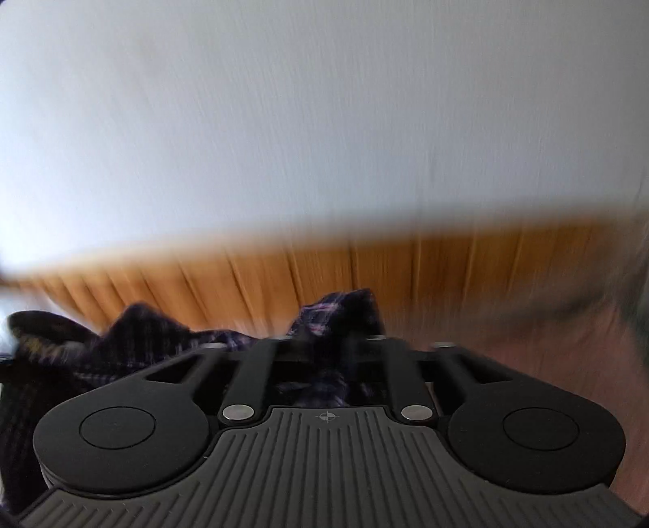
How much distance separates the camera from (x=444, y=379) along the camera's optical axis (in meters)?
0.075

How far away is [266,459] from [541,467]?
53 mm

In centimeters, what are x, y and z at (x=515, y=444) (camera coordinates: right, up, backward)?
(3.7, -3.4, -4.5)

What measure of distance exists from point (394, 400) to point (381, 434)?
0.012 meters

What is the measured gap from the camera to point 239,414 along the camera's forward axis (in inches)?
2.33

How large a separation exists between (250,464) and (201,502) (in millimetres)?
12

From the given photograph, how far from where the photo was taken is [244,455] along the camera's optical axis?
0.155 feet

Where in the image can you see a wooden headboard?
[447,268]

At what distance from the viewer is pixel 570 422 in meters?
0.046

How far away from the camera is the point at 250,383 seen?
0.071 m

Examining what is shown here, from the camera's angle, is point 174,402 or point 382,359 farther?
point 382,359

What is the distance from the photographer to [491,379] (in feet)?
0.237

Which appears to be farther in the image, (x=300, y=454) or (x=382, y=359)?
(x=382, y=359)

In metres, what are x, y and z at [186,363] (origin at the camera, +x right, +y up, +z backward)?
(-0.043, -0.027, -0.081)

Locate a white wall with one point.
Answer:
(325, 121)

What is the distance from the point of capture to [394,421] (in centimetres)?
5.8

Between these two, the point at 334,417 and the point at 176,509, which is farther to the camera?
the point at 334,417

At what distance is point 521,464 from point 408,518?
0.081ft

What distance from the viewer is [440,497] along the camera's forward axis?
37 millimetres
